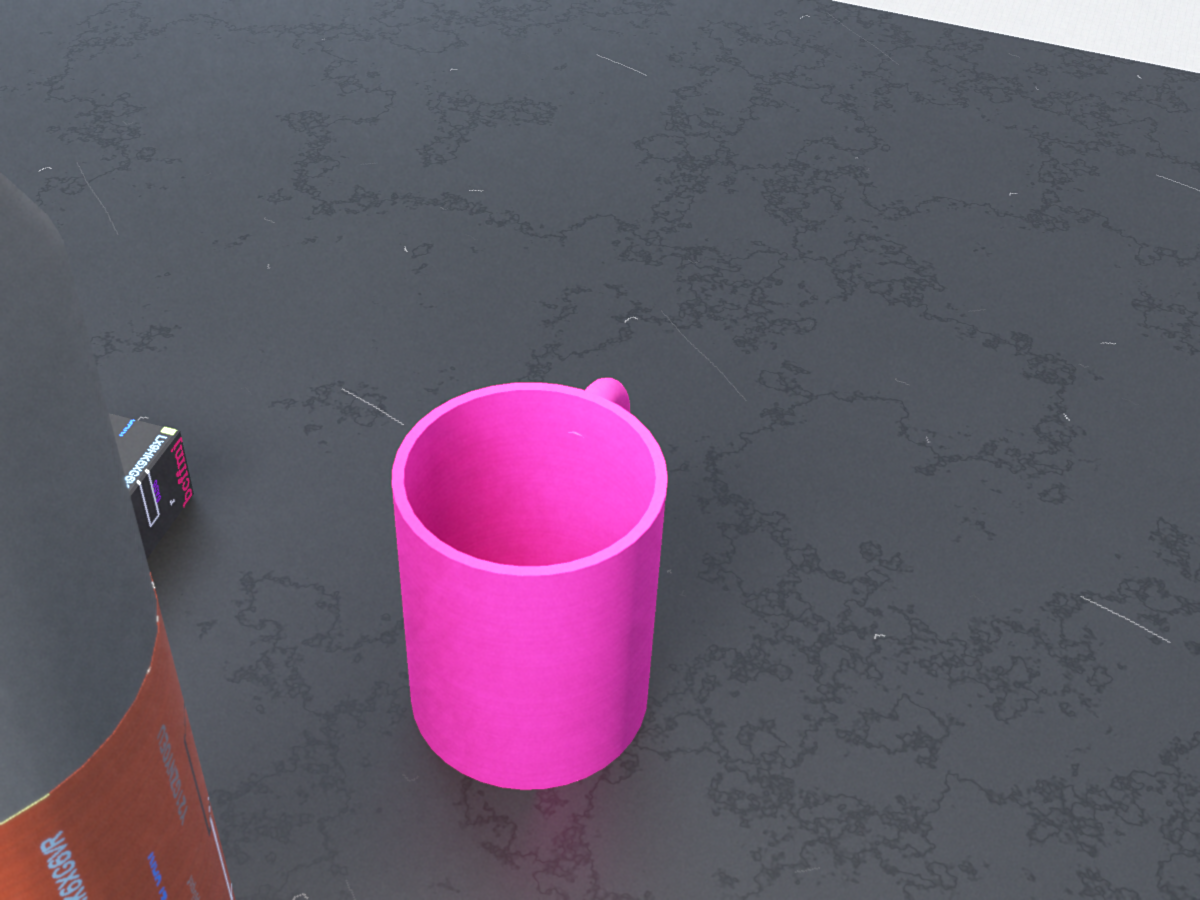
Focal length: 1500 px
Comparing pixel (214,389) and the mug at (533,633), the more distant object is pixel (214,389).
Comparing pixel (101,560) and pixel (647,466), the more distant object is pixel (647,466).
Comparing pixel (666,535) and pixel (495,713), the more distant object is pixel (666,535).
Comparing pixel (900,435) and pixel (373,701), the more distant object is pixel (900,435).
The estimated distance from pixel (900,435) to the mug at (533,633) is 21 centimetres.
